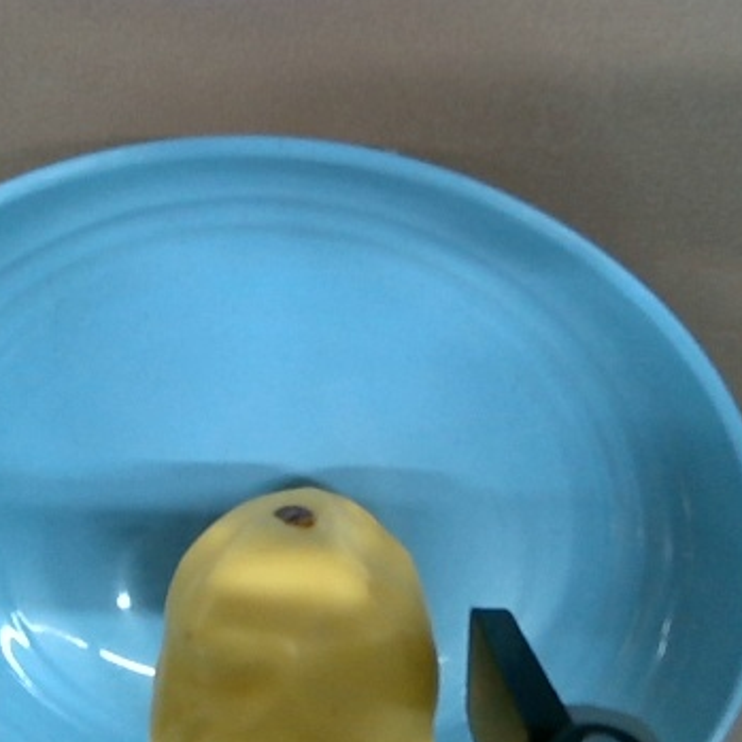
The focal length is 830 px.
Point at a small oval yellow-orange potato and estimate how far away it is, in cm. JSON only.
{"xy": [296, 664], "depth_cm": 13.5}
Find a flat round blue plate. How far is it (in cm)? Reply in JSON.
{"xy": [28, 347], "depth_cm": 15.7}
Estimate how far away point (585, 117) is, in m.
0.14
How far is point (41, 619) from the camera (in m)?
0.18
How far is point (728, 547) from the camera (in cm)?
15.4
